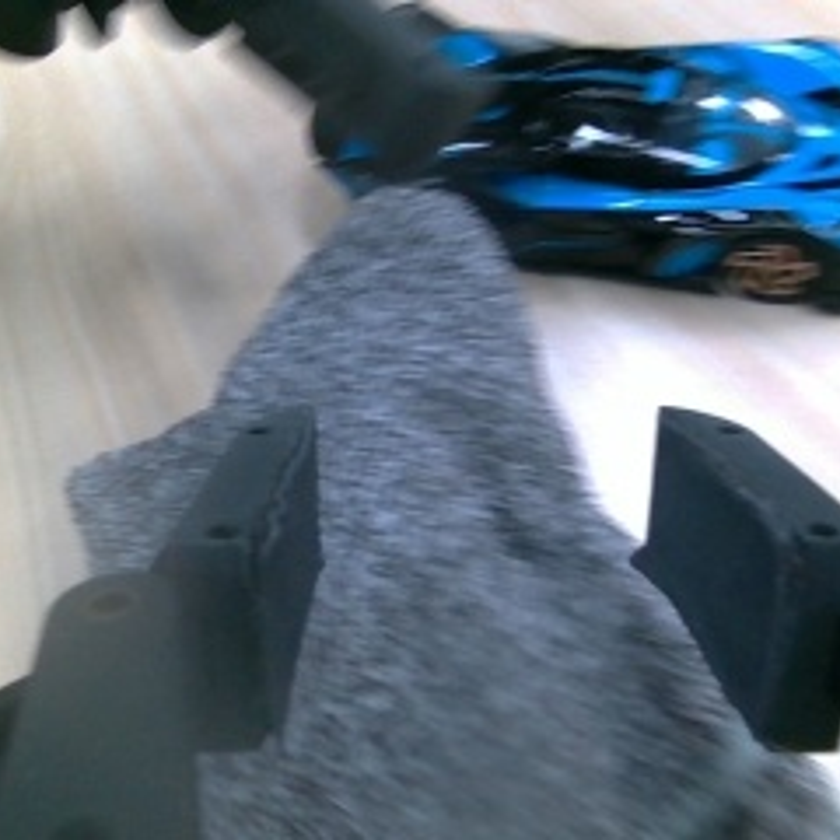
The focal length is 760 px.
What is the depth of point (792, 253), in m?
0.17
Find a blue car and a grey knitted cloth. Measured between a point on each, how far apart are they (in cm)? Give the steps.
Blue car: at (701, 166), depth ≈ 17.3 cm
Grey knitted cloth: at (509, 712), depth ≈ 12.5 cm
Offset across the image ≈ 11.7 cm
Depth offset = 17.3 - 12.5 = 4.8 cm
Total distance = √(offset across the image² + depth offset²) = √(11.7² + 4.8²) = 12.6 cm
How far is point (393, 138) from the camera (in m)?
0.13
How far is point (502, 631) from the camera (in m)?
0.14
